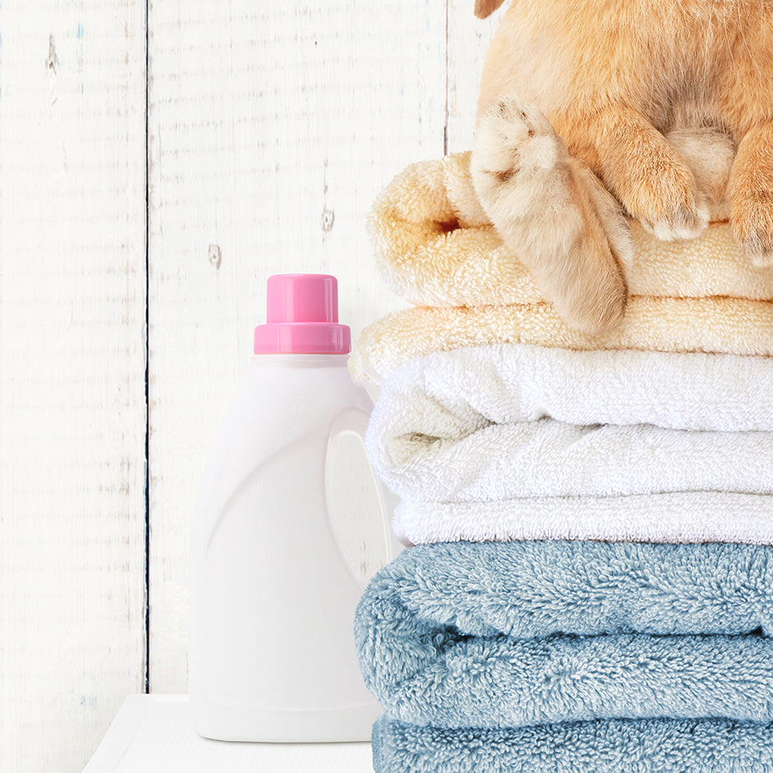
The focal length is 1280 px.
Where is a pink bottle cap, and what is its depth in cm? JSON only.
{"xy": [302, 317], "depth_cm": 73.6}
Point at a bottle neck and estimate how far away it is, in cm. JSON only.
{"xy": [300, 360], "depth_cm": 74.0}
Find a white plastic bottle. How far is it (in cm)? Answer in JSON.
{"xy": [281, 537], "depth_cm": 73.1}
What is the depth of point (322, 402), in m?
0.742
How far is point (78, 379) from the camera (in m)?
0.848
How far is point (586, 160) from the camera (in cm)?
59.7
